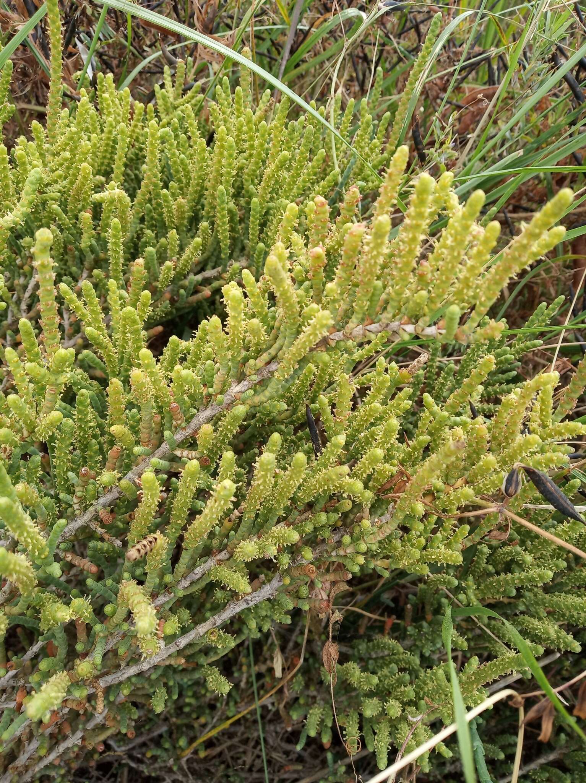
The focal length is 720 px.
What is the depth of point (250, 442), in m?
0.304
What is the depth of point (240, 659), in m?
0.323
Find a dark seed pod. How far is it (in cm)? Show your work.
Location: (552, 493)
Edges: (524, 465), (580, 521)
Size in pixels = sqrt((580 - 524)**2 + (521 - 465)**2) = 79 px
Real size ~ 2.9 cm
Depth = focal length * real size / size in pixels = 720 * 2.9 / 79 = 26.4 cm
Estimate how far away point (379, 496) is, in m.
0.281
